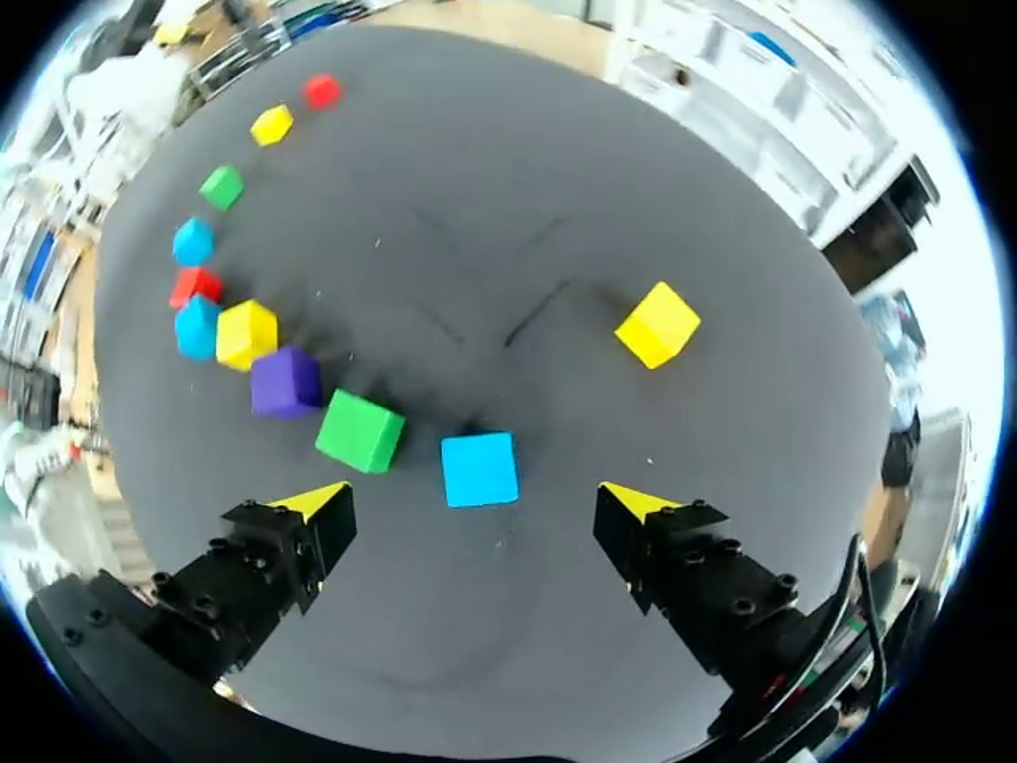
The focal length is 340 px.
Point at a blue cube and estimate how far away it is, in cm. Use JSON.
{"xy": [479, 468], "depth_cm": 13.4}
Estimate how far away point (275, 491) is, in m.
0.163
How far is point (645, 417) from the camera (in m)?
0.167
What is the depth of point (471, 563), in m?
0.151
